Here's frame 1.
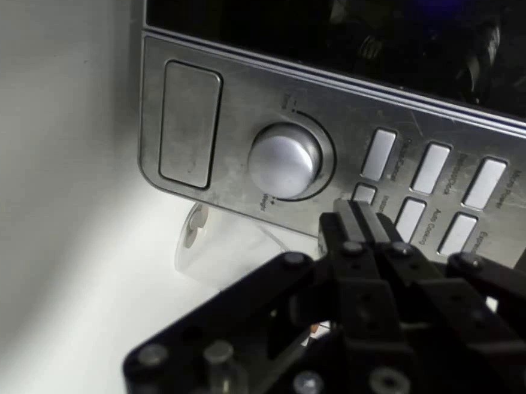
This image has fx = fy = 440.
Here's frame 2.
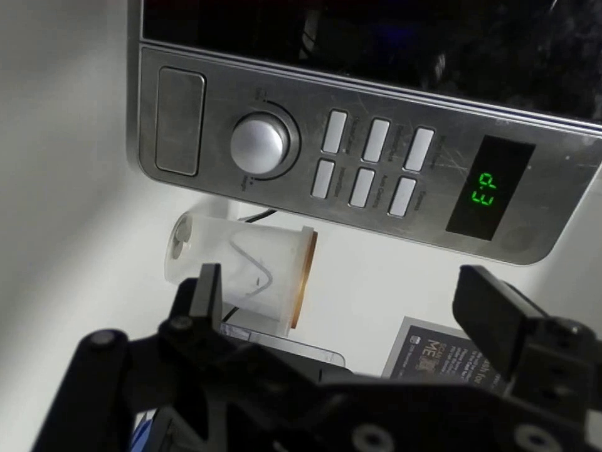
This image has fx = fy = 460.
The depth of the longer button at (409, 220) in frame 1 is 18.5 centimeters.
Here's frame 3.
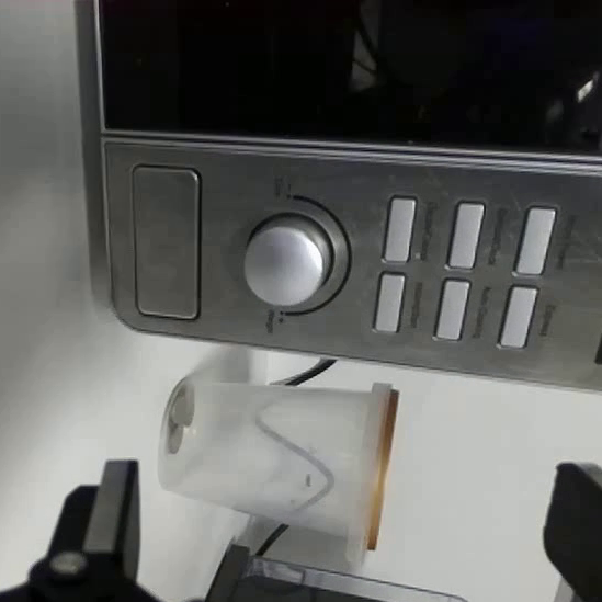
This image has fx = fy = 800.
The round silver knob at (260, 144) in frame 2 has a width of 3.0 centimeters.
